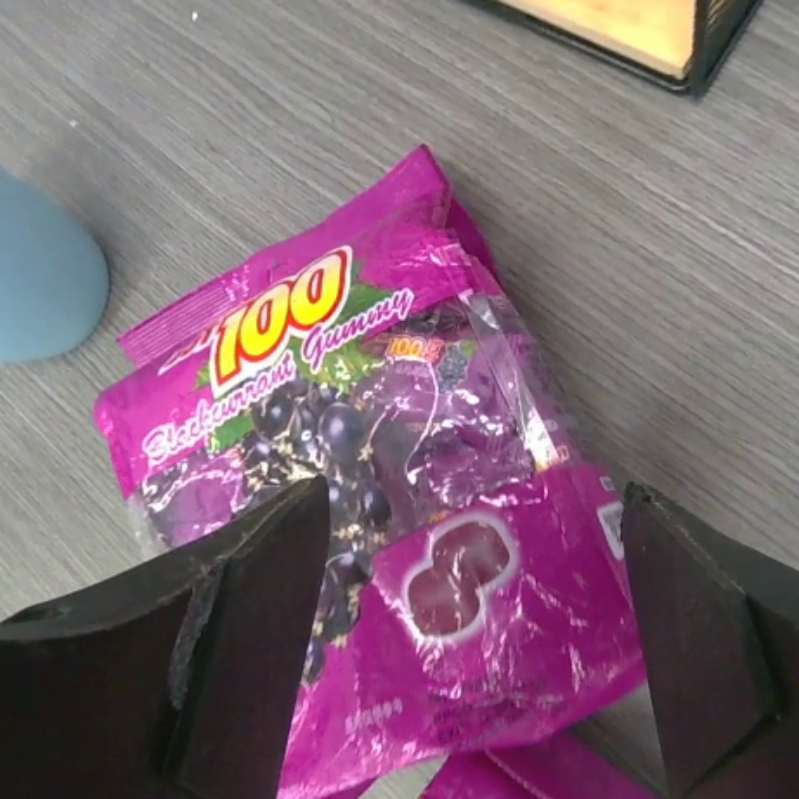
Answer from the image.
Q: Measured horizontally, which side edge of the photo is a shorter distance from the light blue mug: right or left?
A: Left.
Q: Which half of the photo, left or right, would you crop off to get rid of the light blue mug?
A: Left.
